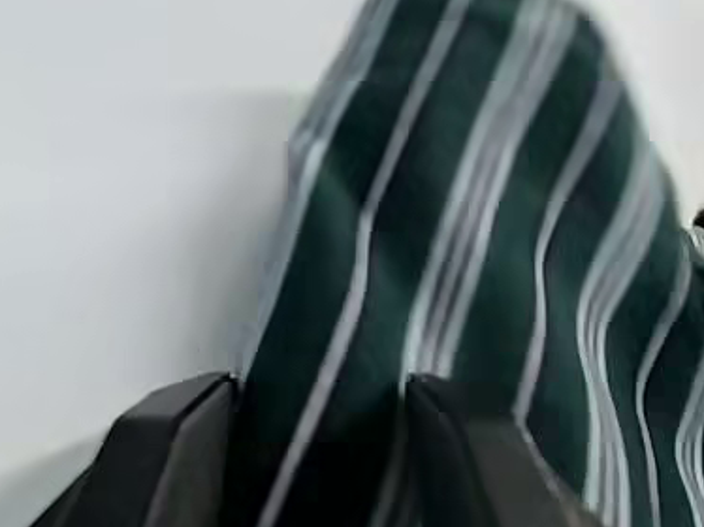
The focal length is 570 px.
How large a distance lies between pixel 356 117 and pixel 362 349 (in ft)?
0.18

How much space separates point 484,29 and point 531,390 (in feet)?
0.27

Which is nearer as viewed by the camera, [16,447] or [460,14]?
[16,447]

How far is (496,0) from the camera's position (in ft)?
0.47

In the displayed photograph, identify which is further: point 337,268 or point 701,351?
point 701,351

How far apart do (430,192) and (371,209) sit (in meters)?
0.01

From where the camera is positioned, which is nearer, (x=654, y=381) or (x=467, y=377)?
(x=467, y=377)

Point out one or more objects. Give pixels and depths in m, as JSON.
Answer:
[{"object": "cloth", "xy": [497, 273], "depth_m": 0.122}]

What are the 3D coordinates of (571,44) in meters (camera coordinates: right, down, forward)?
(0.050, -0.050, 0.144)

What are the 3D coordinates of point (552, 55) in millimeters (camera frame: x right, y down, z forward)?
(45, -47, 142)

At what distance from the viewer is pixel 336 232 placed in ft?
0.36

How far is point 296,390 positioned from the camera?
0.10m

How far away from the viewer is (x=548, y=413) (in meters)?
0.11

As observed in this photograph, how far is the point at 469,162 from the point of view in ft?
0.42

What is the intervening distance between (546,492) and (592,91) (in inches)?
4.26

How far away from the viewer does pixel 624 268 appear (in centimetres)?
14.7

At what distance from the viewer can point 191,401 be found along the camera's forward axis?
0.247 ft

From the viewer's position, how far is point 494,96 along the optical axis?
0.446ft
